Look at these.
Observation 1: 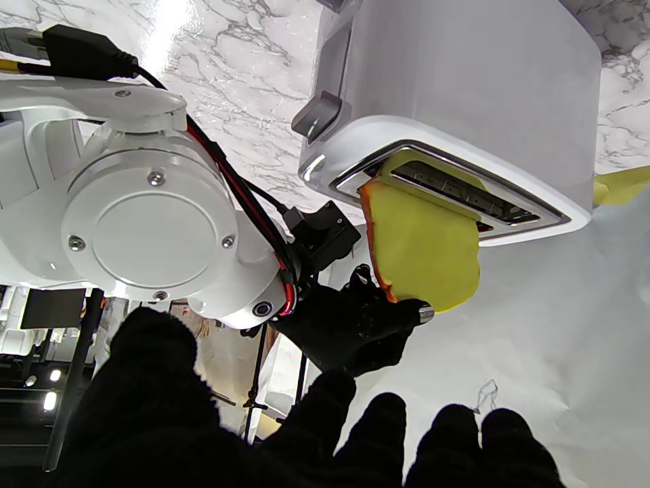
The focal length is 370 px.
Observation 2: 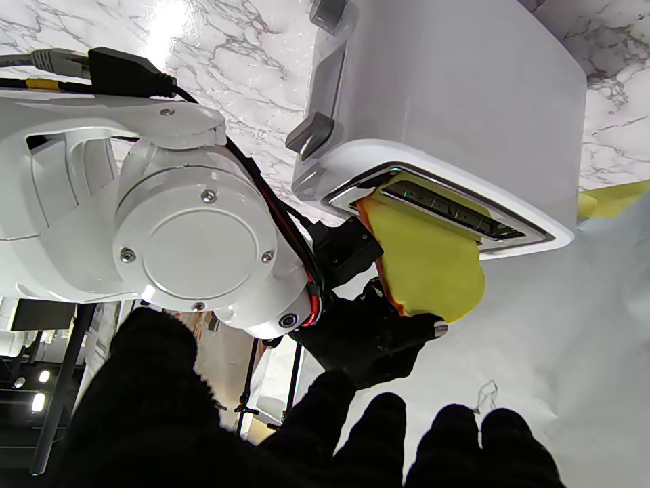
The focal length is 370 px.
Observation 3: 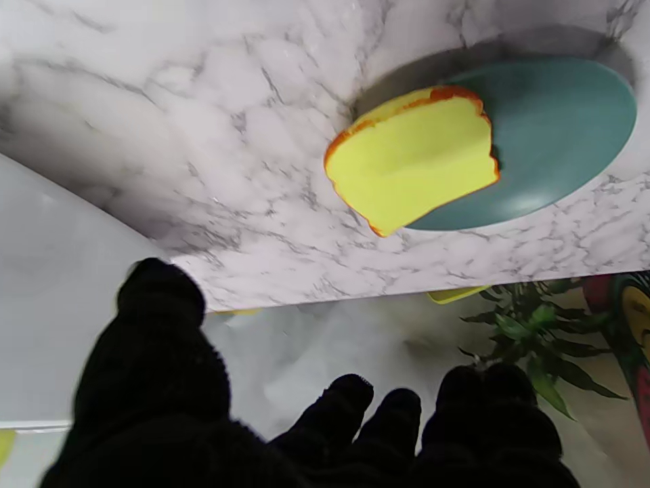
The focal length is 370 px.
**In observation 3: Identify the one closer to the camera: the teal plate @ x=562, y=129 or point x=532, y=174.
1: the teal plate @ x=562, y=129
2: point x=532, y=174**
1: the teal plate @ x=562, y=129

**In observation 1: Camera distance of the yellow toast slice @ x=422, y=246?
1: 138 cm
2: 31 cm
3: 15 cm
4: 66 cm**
2: 31 cm

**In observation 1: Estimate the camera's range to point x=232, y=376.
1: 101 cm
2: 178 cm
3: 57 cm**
2: 178 cm

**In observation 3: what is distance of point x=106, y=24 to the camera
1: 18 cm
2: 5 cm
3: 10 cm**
1: 18 cm

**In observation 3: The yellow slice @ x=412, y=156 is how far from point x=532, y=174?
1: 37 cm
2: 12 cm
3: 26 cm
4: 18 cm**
2: 12 cm

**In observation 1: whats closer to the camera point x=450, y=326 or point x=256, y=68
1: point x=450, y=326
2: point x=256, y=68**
2: point x=256, y=68

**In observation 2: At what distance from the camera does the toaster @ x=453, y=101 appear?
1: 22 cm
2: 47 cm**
1: 22 cm

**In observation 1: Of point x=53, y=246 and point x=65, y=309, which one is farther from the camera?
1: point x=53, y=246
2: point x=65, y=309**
2: point x=65, y=309

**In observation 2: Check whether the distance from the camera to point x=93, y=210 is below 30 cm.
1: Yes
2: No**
1: Yes

